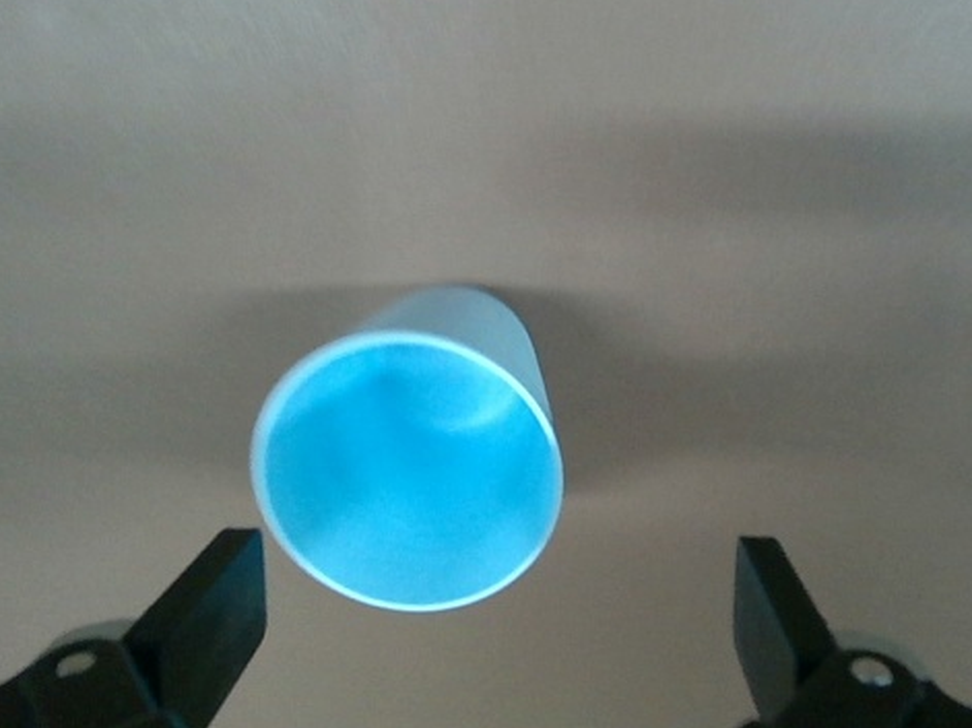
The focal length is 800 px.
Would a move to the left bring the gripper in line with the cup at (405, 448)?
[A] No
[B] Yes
[B]
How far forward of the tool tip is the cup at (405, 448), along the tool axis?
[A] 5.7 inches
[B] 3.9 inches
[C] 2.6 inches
[B]
